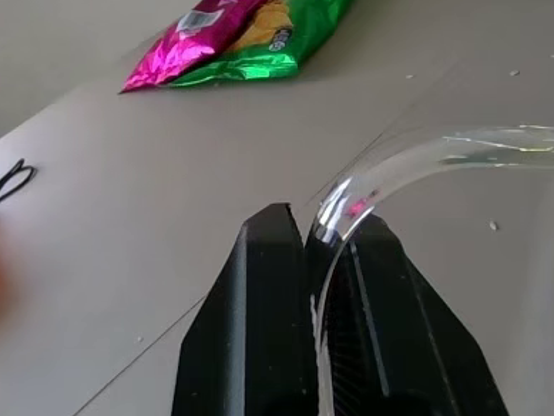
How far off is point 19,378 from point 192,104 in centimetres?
24.5

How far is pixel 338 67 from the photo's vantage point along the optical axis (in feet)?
1.282

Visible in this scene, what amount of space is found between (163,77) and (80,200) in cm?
14.6

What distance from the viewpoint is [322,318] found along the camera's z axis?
8.3 centimetres

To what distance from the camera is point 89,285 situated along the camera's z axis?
12.28 inches

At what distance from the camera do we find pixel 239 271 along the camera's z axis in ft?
0.239

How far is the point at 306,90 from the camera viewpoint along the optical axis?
1.257 ft

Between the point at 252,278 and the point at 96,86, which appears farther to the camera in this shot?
the point at 96,86

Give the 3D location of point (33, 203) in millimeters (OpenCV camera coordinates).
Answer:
(-190, -4, 427)

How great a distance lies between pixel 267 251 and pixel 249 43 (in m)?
0.372

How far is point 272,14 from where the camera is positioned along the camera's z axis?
428mm

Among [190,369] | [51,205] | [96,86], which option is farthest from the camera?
[96,86]

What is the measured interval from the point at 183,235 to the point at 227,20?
0.685 ft

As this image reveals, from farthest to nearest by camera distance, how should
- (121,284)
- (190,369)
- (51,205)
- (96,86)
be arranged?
(96,86), (51,205), (121,284), (190,369)

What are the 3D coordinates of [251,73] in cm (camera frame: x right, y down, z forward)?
(-2.0, -10.3, 42.3)

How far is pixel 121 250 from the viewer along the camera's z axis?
32.6 centimetres

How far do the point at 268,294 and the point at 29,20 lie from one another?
778 mm

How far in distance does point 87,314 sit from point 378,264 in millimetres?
249

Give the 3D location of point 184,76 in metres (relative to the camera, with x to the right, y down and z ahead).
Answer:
(-0.079, -0.112, 0.470)

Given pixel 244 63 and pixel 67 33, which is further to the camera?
pixel 67 33

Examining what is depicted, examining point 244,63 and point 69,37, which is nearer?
point 244,63

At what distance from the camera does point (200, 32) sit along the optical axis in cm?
44.7

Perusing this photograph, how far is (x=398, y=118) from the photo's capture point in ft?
1.015
